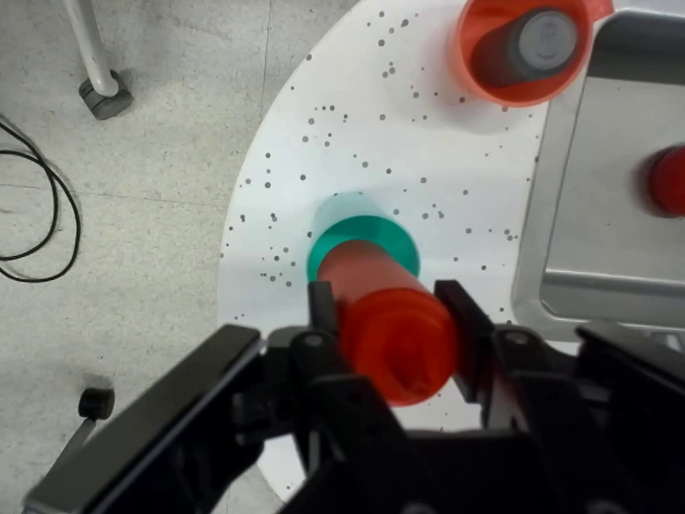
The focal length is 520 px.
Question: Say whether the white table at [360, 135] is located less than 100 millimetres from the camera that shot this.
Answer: no

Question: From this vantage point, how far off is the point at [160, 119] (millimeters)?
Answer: Around 802 millimetres.

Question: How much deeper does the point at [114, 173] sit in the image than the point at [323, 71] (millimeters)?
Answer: by 553 millimetres

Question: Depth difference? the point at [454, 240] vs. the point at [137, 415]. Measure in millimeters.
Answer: It's 199 millimetres deeper.

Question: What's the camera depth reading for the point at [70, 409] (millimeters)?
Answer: It's 920 millimetres away.

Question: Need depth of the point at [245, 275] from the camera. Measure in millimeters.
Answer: The point at [245, 275] sits about 295 millimetres away.

